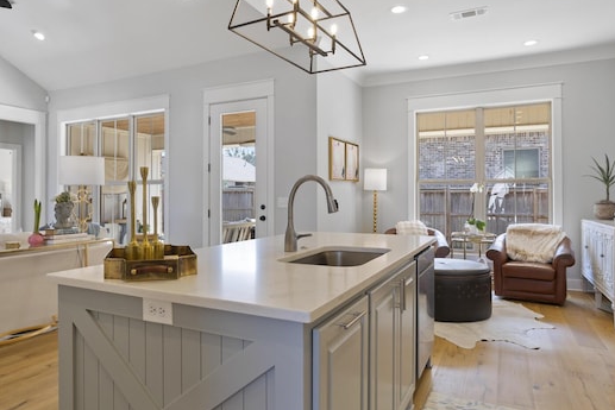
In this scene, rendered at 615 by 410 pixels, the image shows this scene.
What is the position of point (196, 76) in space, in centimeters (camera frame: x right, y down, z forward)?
(-142, -164, 538)

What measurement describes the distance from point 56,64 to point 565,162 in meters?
6.96

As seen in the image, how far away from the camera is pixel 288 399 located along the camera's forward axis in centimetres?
115

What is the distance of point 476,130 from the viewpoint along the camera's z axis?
19.0 feet

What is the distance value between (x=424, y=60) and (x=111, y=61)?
418cm

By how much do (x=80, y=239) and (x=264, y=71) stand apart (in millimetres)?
2701

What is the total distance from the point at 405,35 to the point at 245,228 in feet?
9.29

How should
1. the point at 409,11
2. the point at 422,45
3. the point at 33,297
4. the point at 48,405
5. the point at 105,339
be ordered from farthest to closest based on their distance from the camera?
1. the point at 422,45
2. the point at 409,11
3. the point at 33,297
4. the point at 48,405
5. the point at 105,339

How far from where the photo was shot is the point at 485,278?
156 inches

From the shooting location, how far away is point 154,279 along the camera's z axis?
148cm

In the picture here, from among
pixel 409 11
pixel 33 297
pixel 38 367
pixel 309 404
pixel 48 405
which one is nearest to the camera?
pixel 309 404

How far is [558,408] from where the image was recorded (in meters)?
2.48

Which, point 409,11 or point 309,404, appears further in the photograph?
point 409,11

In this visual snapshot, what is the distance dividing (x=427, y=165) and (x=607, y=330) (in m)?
2.93

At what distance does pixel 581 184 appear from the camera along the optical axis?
5.22 metres

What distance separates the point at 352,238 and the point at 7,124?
7141mm

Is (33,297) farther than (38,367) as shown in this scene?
Yes

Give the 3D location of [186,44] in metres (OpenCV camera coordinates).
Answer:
(-1.46, -1.93, 5.05)

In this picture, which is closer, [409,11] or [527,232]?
[409,11]

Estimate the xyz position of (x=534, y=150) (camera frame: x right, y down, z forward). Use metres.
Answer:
(2.86, -0.69, 5.54)

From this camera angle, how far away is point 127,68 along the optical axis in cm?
578

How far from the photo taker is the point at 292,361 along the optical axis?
1.15 meters

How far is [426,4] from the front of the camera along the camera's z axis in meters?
3.99
